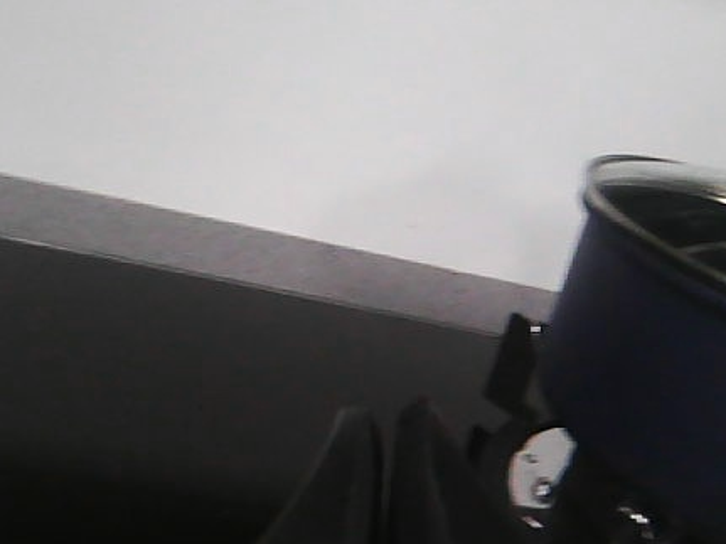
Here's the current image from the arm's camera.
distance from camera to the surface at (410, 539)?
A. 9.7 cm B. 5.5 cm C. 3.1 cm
A.
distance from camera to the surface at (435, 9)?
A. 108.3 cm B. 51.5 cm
B.
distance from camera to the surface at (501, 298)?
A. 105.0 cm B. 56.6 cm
B.
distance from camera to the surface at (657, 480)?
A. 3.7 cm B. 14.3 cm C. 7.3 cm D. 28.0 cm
D.
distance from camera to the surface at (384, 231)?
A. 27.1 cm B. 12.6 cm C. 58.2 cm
C.
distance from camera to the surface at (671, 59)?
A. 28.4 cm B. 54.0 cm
B.
